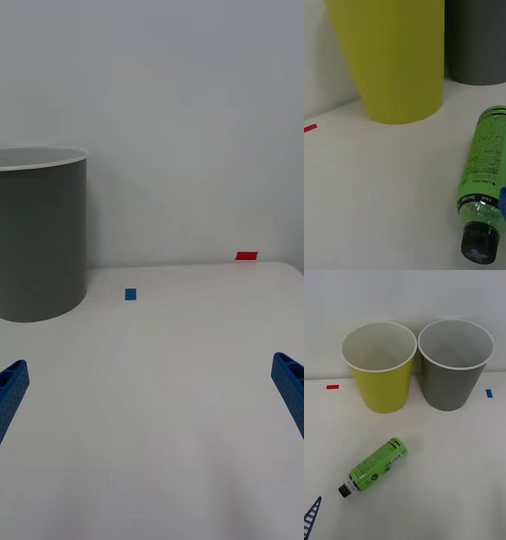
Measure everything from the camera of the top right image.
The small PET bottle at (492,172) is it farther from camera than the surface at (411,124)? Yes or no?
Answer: no
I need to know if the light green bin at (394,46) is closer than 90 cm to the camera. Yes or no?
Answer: yes
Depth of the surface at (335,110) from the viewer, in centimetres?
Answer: The surface at (335,110) sits about 57.2 cm away.
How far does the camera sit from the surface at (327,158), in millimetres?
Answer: Estimated at 436 mm.
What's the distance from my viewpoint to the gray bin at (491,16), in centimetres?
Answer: I'd say 46.0 cm.
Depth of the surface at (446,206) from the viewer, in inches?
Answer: About 12.4 in from the camera.
